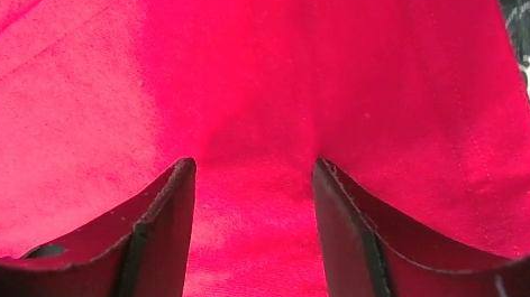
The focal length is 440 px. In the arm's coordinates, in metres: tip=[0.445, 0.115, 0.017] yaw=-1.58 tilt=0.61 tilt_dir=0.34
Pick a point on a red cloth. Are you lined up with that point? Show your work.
Red cloth: at (255, 8)
Where the gripper would land if lowered vertically: (256, 164)
Gap right in the picture ≈ 0.001 m
Gap up in the picture ≈ 0.054 m
Picture right, in the arm's axes = (cos(yaw), sin(yaw)) = (cos(-1.58), sin(-1.58)) = (-0.009, -1.000)
Picture up, in the arm's axes = (-sin(yaw), cos(yaw)) = (1.000, -0.009)
Move = gap right × picture right + gap up × picture up = 0.001 × (-0.009, -1.000) + 0.054 × (1.000, -0.009) = (0.054, -0.001) m
Target = tip + move = (0.445, 0.115) + (0.054, -0.001) = (0.499, 0.114) m
Length of the move = √(0.054² + (-0.001)²) = 0.054 m
Lined up (within 0.02 m)? 0.054 ≥ 0.02, so no
